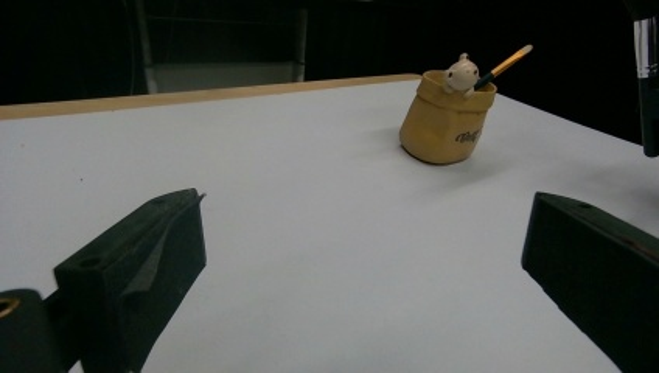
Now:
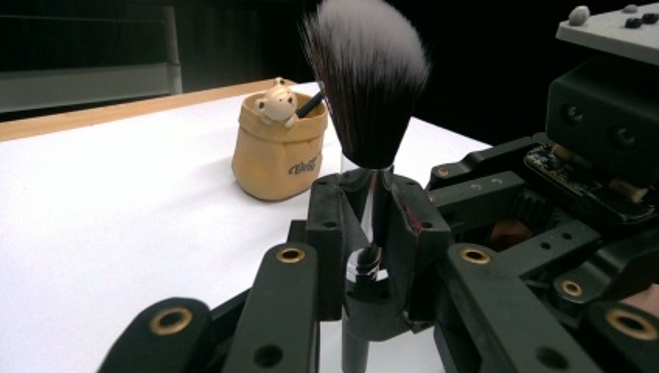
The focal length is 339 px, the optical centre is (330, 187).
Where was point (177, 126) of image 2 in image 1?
[341, 101]
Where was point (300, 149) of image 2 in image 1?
[470, 120]
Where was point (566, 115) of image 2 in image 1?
moved
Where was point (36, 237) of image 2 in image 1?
[266, 161]
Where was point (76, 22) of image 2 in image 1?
[229, 24]
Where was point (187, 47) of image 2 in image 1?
[311, 48]
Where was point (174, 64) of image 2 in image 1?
[300, 63]
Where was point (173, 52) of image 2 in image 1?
[300, 52]
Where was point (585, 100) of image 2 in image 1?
moved
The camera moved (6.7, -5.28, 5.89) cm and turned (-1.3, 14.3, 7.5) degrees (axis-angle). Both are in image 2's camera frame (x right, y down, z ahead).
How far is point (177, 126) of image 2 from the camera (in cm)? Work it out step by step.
Same point in image 1: (341, 101)
Lens distortion: small
With the camera's turn undone = (341, 101) rotated by (1.3, -14.3, -7.5) degrees = (243, 95)
Shift in x = 243 − 177 = 66 px
Pixels from centre = 243 − 330 = -87 px
Depth = (focal length × move right − pixels from centre × move ahead) / shift = (339 × 6.7 − (-87) × 5.89) / 66 = (2271.3 − (-512.43)) / 66 = 2783.73 / 66 = 42.2 cm
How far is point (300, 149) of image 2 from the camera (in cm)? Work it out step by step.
Same point in image 1: (470, 120)
Lens distortion: small
With the camera's turn undone = (470, 120) rotated by (1.3, -14.3, -7.5) degrees = (370, 105)
Shift in x = 370 − 300 = 70 px
Pixels from centre = 370 − 330 = 40 px
Depth = (focal length × move right − pixels from centre × move ahead) / shift = (339 × 6.7 − 40 × 5.89) / 70 = (2271.3 − 235.6) / 70 = 2035.7 / 70 = 29.1 cm
